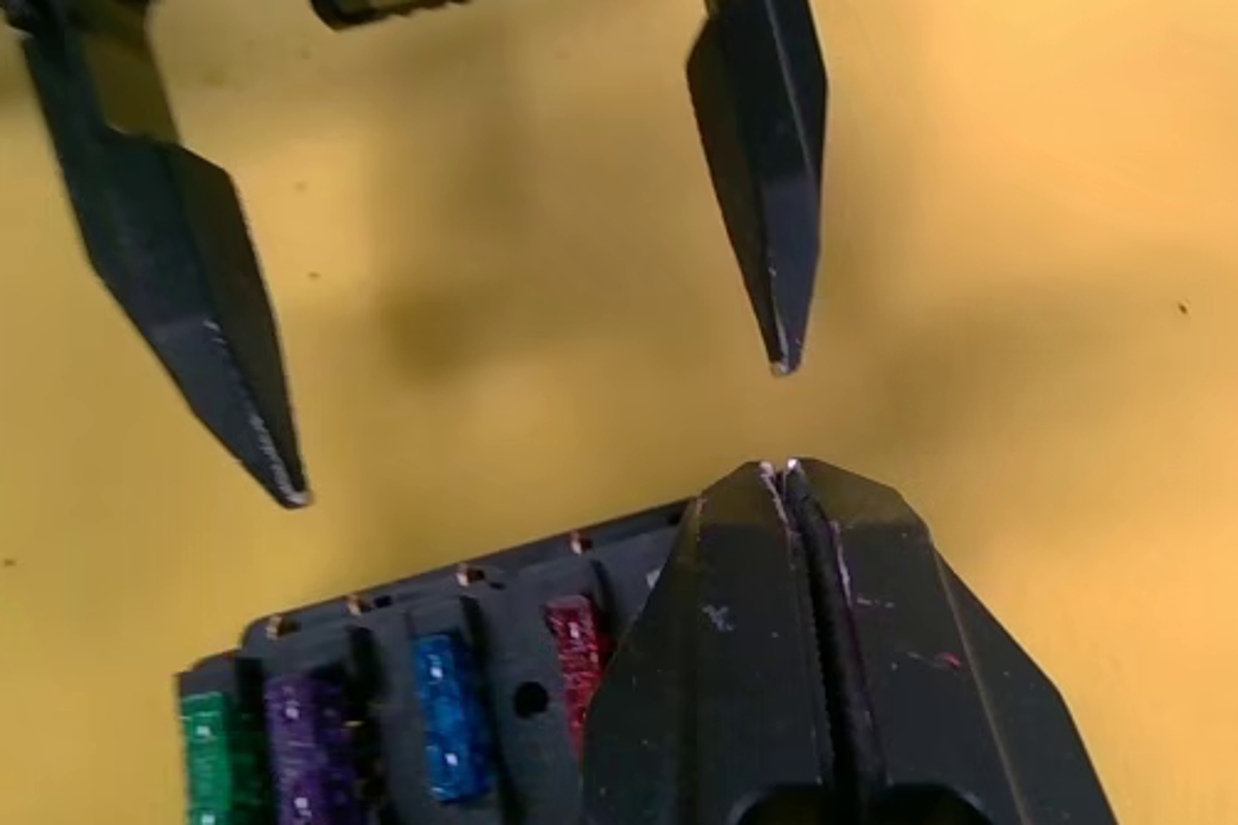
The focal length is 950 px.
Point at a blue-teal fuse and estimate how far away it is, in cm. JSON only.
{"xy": [458, 734], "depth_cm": 12.5}
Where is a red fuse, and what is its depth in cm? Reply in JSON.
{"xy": [574, 618], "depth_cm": 13.3}
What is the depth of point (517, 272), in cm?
17.3
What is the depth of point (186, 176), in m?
0.127
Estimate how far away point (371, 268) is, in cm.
17.5
